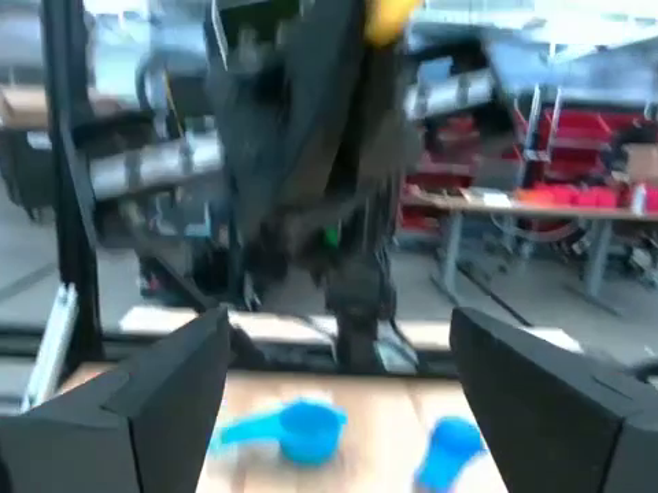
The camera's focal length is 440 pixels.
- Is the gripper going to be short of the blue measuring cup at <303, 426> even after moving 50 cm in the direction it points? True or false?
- False.
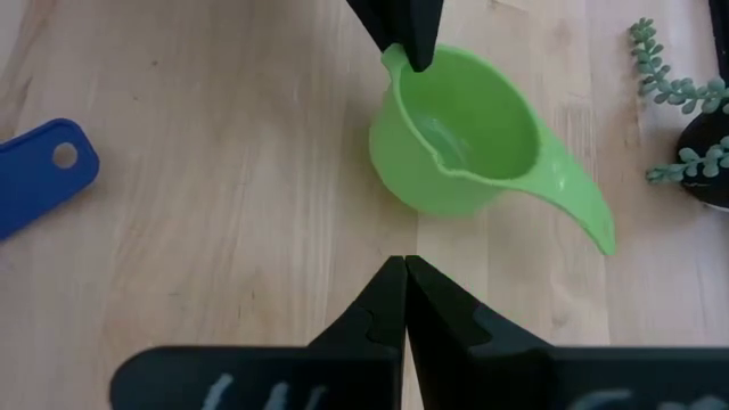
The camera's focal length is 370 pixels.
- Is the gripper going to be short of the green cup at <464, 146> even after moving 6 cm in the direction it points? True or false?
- True.
